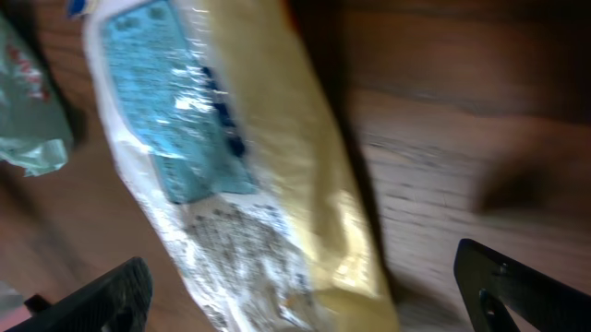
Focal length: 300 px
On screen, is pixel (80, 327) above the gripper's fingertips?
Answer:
No.
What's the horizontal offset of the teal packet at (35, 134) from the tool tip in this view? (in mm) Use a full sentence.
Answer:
The sideways correction needed to align the end effector with the teal packet at (35, 134) is 170 mm to the left.
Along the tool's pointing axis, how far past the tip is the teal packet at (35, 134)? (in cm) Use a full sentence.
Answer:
The approach-axis offset between the TCP and the teal packet at (35, 134) is 11.3 cm.
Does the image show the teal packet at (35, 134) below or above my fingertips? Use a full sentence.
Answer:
The teal packet at (35, 134) appears above the fingertips in the image.
